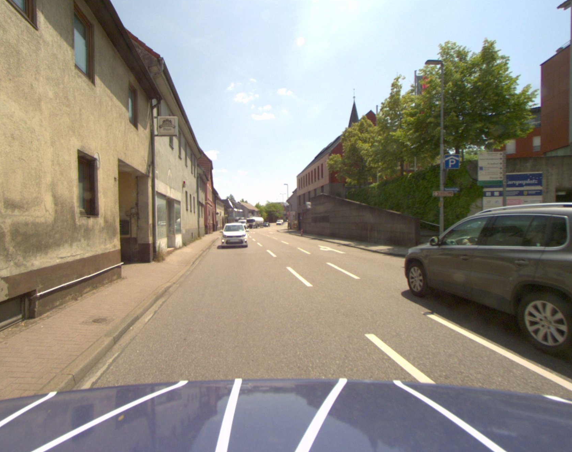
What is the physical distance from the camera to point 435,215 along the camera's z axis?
18.7 m

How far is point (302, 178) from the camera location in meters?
52.3

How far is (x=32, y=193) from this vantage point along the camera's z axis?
388cm

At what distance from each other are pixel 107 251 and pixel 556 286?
7359 millimetres

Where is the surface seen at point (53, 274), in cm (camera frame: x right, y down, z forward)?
(-366, 76, 435)

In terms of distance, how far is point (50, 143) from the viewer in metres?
4.30

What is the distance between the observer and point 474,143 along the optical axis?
1803cm

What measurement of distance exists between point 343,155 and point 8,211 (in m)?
29.5

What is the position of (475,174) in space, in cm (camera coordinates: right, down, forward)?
(873, -245, 1623)

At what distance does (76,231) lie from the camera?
5.10 m

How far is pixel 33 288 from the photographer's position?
12.6ft

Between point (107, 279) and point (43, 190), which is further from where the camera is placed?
point (107, 279)

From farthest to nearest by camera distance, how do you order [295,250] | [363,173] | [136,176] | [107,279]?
[363,173], [295,250], [136,176], [107,279]

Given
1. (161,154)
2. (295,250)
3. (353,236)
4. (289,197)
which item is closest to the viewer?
(161,154)

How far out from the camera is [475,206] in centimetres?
1632

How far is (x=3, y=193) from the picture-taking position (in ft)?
11.0

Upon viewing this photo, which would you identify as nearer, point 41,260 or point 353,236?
point 41,260

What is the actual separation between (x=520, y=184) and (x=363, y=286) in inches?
493

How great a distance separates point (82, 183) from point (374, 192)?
23840 millimetres

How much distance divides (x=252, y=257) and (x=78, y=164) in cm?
915

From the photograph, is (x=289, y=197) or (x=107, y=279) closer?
(x=107, y=279)

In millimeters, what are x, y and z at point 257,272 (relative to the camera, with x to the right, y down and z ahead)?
(-1040, 1512, 10144)

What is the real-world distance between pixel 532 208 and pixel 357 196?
1553cm
